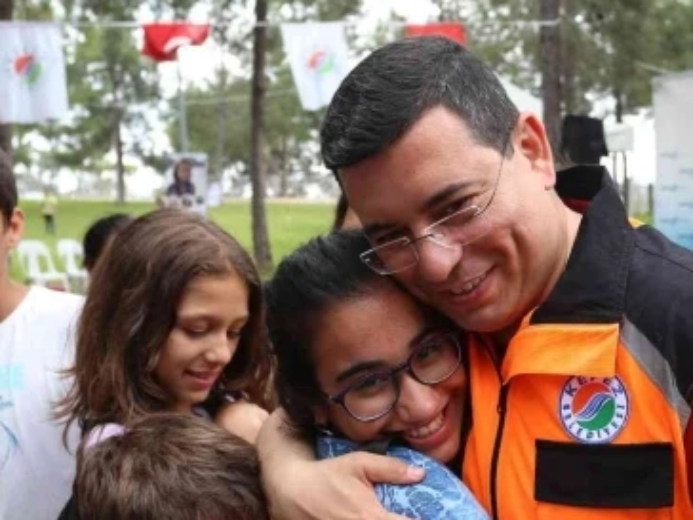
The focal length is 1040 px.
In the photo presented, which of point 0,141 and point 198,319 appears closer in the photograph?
point 198,319

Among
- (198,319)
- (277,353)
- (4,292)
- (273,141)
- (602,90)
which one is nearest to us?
(277,353)

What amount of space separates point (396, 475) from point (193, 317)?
88cm

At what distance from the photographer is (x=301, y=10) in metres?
17.6

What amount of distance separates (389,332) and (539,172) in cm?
33

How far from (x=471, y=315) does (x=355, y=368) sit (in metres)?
0.21

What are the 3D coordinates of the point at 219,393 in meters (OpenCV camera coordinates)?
(-0.27, 0.29, 2.31)

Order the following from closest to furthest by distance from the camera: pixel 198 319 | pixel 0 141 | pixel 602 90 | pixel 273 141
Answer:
1. pixel 198 319
2. pixel 0 141
3. pixel 602 90
4. pixel 273 141

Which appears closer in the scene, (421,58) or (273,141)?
(421,58)

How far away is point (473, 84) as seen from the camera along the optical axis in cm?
148

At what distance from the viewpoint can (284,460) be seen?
1666 mm

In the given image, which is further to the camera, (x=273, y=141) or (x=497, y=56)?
(x=273, y=141)

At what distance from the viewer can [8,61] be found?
37.0 ft

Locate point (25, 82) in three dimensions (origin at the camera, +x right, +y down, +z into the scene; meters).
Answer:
(-3.28, -1.82, 11.29)

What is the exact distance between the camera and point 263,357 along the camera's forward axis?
2387 mm

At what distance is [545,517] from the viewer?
4.36 ft

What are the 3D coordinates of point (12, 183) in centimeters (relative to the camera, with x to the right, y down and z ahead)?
(-84, -19, 278)

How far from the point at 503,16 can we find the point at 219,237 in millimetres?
30066

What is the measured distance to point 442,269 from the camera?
4.66ft

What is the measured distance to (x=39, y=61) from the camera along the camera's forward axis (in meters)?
11.3

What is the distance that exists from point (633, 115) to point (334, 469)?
3269 cm

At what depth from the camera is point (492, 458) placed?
1429mm

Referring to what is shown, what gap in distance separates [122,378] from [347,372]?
748 millimetres
